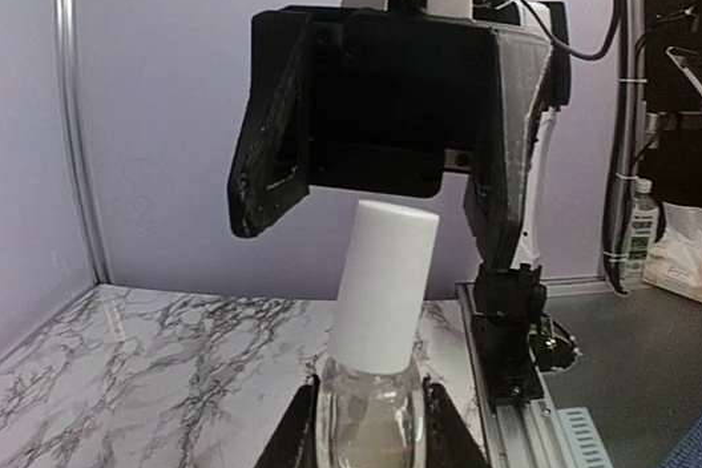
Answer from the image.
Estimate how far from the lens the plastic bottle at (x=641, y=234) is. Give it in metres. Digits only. 0.699
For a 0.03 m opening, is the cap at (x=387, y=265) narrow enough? yes
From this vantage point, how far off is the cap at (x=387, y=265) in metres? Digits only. 0.077
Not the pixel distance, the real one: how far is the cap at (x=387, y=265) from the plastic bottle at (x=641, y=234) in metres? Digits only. 0.797
